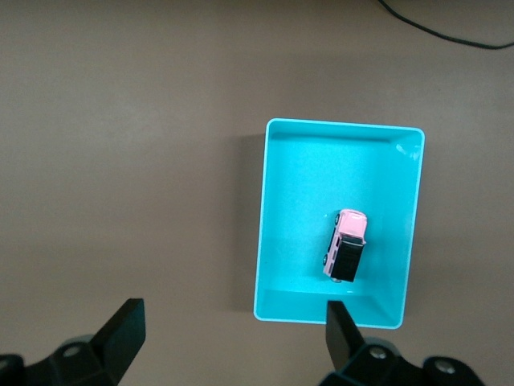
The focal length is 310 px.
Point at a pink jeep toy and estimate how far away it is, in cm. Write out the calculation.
Pixel: (341, 260)
Edge pixels: (335, 281), (356, 210)
Size in pixels = √((356 − 335)² + (281 − 210)²) = 74 px
Physical size ≈ 13.0 cm
Distance = focal length × physical size ÷ size in pixels = 310 × 13.0 ÷ 74 = 54.5 cm
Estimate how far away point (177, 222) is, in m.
0.587
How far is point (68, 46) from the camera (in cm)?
55.8
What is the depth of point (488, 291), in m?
0.594
